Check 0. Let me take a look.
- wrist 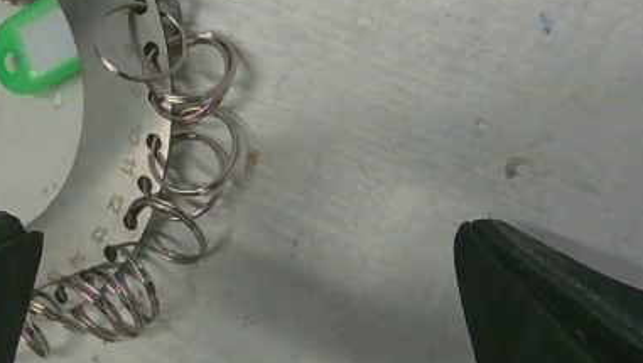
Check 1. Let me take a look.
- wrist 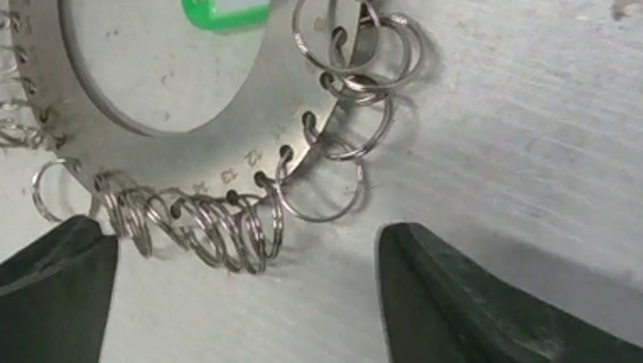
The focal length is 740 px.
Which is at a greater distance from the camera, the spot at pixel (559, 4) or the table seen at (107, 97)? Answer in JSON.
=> {"estimate": "table seen at (107, 97)"}
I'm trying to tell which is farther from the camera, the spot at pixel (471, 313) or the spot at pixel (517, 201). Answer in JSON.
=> {"estimate": "spot at pixel (517, 201)"}
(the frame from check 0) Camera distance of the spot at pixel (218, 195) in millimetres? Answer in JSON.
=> {"estimate_mm": 187}
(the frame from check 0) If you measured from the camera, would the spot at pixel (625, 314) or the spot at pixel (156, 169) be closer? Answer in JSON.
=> {"estimate": "spot at pixel (625, 314)"}
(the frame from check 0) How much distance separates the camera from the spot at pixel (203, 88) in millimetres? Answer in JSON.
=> {"estimate_mm": 183}
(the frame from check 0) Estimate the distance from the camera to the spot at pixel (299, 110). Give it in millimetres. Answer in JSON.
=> {"estimate_mm": 176}
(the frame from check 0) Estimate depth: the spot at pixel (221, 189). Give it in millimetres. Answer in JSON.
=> {"estimate_mm": 186}
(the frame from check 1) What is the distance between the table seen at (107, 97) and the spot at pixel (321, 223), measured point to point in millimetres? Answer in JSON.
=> {"estimate_mm": 86}
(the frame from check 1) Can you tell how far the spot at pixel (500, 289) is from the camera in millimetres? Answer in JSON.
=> {"estimate_mm": 103}
